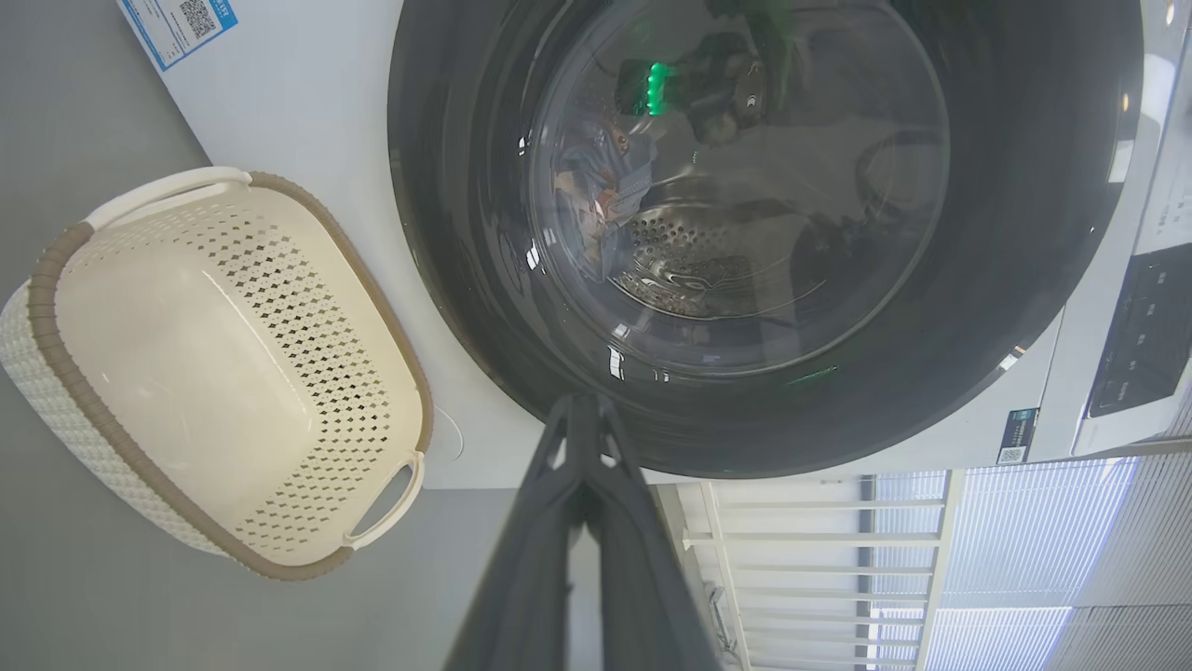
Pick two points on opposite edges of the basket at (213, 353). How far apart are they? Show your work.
Real size ≈ 28.2 cm
Opposite edges: (104, 206), (357, 548)
Size in pixels = √((357 - 104)² + (548 - 206)²) = 425 px
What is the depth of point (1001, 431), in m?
0.366
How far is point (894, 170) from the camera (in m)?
0.294
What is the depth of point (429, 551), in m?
0.605
